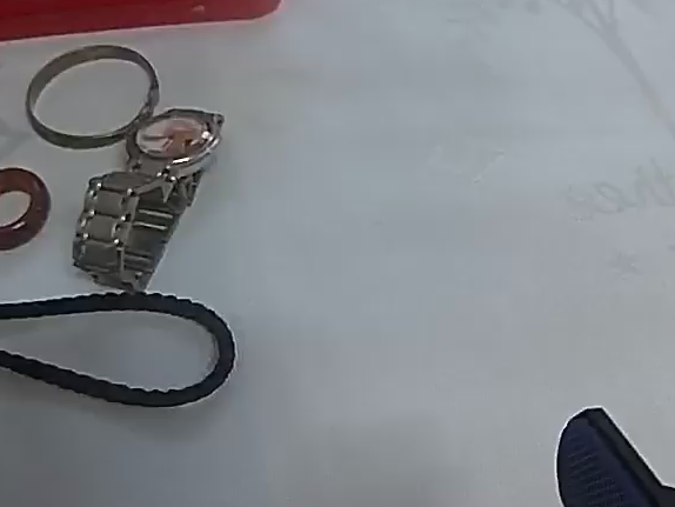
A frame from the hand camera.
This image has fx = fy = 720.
(1) Suppose a robot must pull the silver watch, not push it, so it lines up with the image centre. Which side of the silver watch should the gripper hold, right or left?
Solution: Right
(2) To centre the silver watch in the photo, should the camera be panned right or left?
Solution: Left
